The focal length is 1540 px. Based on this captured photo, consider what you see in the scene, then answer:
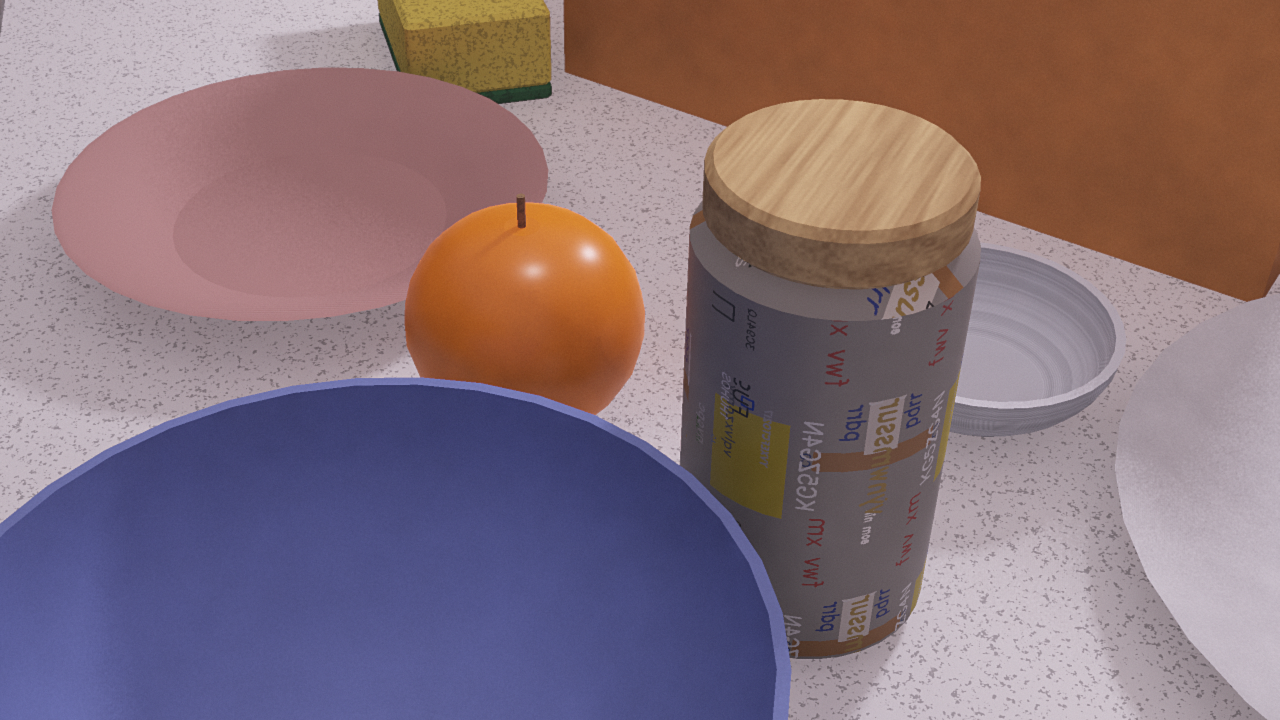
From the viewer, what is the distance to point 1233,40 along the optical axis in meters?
0.49

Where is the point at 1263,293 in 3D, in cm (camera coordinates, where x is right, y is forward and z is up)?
(21.5, 53.0, 2.3)

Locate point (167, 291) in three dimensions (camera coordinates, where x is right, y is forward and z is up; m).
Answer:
(-0.155, 0.504, 0.022)

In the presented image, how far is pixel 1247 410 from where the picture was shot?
0.47 meters

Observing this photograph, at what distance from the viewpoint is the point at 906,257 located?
32.5 cm

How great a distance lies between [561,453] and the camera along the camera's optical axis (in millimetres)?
383

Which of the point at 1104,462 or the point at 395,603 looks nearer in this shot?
the point at 395,603

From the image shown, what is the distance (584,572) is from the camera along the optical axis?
0.38 meters

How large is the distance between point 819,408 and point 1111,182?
24.6 cm

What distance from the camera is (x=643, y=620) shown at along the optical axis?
0.37 meters

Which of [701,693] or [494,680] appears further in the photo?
[494,680]

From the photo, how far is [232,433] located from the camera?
0.38 meters

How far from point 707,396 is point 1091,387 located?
0.481 feet

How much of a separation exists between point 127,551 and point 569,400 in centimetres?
13.0

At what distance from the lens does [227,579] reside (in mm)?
385

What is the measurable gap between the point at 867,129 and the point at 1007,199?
0.23m

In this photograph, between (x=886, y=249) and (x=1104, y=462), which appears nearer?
(x=886, y=249)

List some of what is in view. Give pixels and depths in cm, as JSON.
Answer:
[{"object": "jar", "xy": [830, 352], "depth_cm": 33.5}, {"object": "sponge", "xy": [473, 44], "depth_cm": 62.1}]
